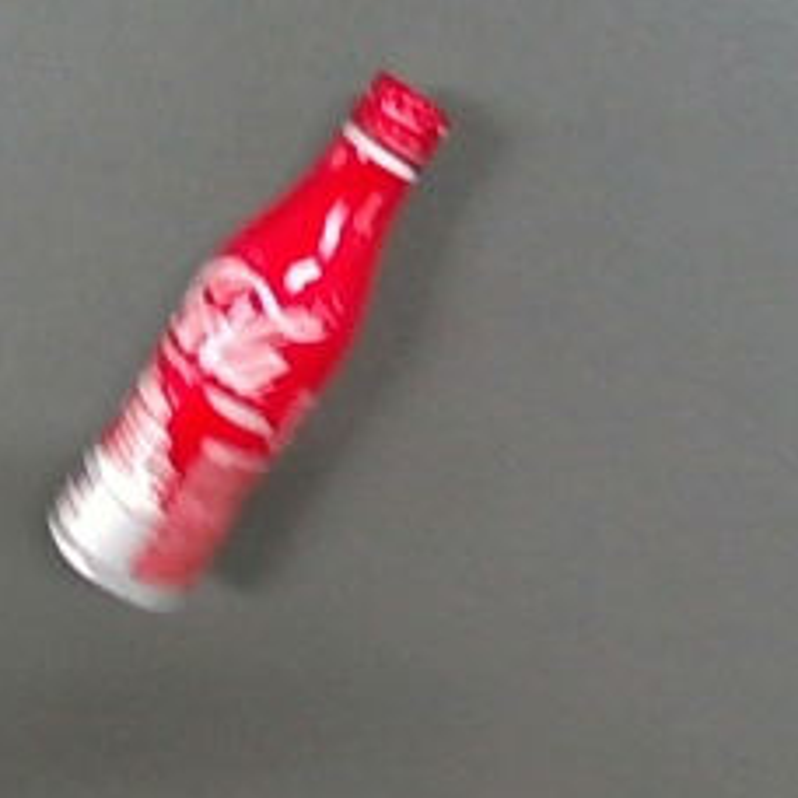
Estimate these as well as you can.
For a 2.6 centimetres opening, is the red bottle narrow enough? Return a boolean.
False
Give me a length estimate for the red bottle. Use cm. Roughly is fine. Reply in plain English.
19 centimetres.
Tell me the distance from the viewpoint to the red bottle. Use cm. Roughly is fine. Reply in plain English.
The red bottle sits about 41 centimetres away.
